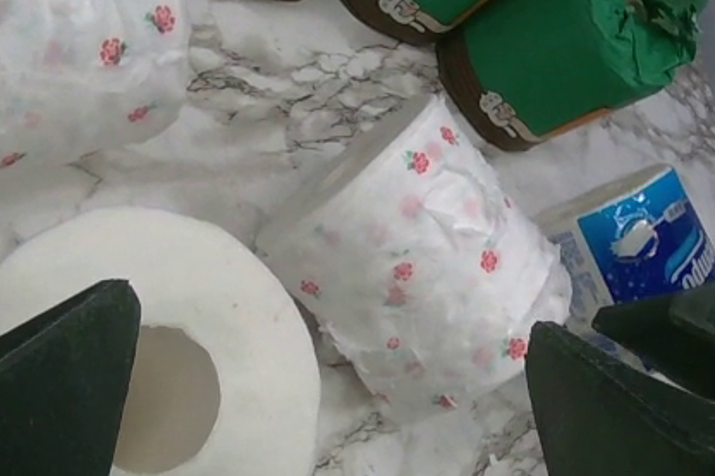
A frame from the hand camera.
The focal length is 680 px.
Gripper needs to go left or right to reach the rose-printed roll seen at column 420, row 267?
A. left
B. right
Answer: B.
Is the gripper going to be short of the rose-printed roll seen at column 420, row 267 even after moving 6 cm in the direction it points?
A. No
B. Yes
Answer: B.
